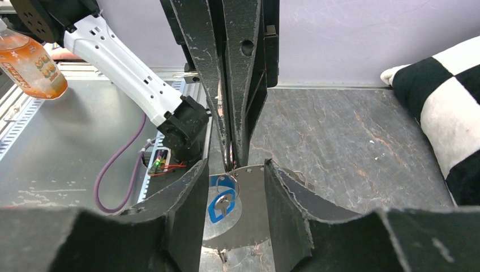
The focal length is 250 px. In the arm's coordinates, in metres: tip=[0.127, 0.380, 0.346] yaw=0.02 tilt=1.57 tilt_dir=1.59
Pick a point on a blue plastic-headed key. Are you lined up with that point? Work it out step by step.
Blue plastic-headed key: pixel (222, 205)
Going straight down, the gripper lands at: (236, 171)
Error right in the image ≈ -0.009 m
Error up in the image ≈ -0.014 m
Image right, in the arm's axes = (cos(yaw), sin(yaw)) = (cos(0.02), sin(0.02)) = (1.000, 0.020)
Image up, in the arm's axes = (-sin(yaw), cos(yaw)) = (-0.020, 1.000)
Move = error right × image right + error up × image up = -0.009 × (1.000, 0.020) + (-0.014) × (-0.020, 1.000) = (-0.009, -0.014) m
Target = tip + move = (0.127, 0.380) + (-0.009, -0.014) = (0.118, 0.366) m
Distance to move = √((-0.009)² + (-0.014)²) = 0.017 m
Lined up (within 0.02 m)? 0.017 < 0.02, so yes
